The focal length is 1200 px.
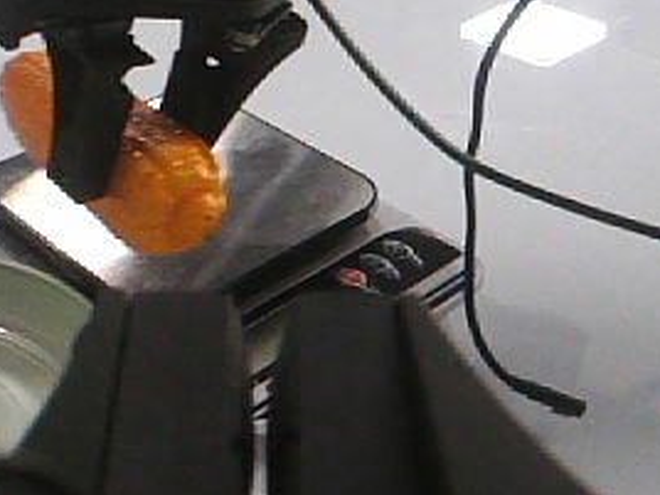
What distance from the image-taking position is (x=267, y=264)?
0.49 meters

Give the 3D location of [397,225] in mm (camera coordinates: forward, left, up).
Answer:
(542, -30, 10)

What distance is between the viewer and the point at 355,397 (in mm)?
100

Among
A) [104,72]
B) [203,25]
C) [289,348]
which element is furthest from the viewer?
[203,25]

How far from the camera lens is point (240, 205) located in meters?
0.53

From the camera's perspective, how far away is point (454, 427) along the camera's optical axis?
3.51 inches

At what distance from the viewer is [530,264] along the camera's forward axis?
56.1 cm

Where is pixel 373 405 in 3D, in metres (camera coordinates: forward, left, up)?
(0.099, -0.003, -0.012)

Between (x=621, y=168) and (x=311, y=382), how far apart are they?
554mm

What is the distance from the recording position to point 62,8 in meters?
0.37

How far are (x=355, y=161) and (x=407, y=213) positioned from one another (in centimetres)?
5.5

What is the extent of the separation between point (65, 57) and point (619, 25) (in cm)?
48.2

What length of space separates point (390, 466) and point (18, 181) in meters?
0.47

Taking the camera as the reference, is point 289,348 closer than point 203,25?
Yes

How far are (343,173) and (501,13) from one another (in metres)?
0.28

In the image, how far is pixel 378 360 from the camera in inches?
4.11

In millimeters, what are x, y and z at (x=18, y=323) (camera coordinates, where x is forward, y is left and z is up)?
(490, 126, -31)

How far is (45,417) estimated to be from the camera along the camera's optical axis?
9.2 centimetres

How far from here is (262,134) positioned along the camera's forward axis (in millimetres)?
578

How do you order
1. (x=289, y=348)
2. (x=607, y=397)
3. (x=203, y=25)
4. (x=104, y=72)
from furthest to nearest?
(x=607, y=397) > (x=203, y=25) > (x=104, y=72) > (x=289, y=348)

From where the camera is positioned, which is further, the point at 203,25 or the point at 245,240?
the point at 245,240

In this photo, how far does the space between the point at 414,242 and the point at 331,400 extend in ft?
1.43
